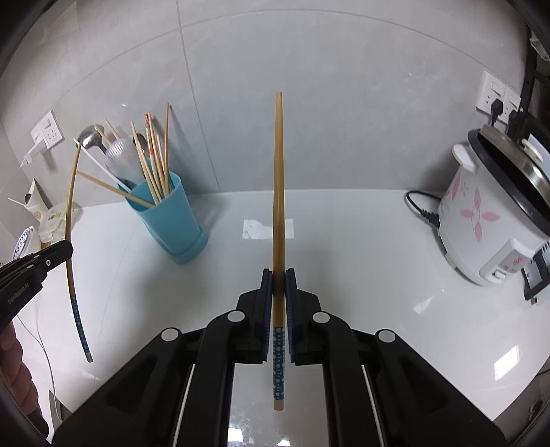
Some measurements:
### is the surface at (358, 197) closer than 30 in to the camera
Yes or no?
Yes.

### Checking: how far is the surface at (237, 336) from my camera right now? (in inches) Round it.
About 3 in.

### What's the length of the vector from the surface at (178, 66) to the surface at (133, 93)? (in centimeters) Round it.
About 10 cm.

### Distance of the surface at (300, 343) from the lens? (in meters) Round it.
About 0.07 m.

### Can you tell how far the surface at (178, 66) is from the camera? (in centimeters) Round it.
About 23 cm.

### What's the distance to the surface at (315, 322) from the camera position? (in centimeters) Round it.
About 8 cm.

